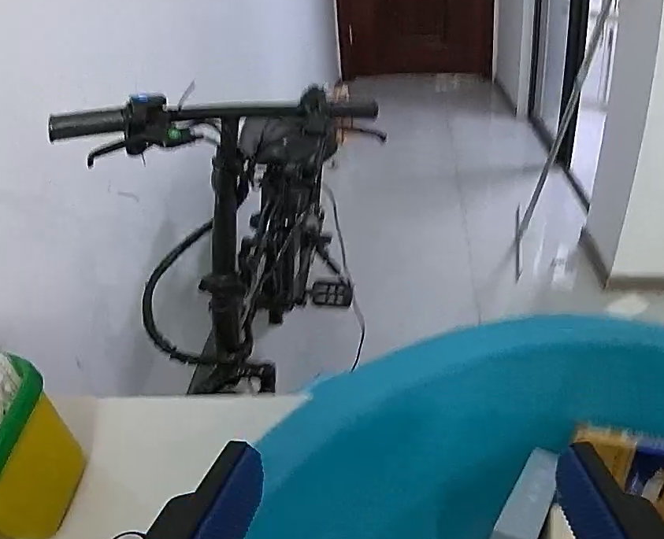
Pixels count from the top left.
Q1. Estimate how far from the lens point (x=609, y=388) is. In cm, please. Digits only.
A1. 21.3

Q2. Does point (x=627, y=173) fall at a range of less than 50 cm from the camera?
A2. No

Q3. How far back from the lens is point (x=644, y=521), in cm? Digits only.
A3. 6.4

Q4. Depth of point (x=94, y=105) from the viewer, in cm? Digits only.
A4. 85.6

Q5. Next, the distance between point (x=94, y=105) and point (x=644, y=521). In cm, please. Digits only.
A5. 103.1

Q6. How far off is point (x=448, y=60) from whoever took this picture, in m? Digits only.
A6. 3.571

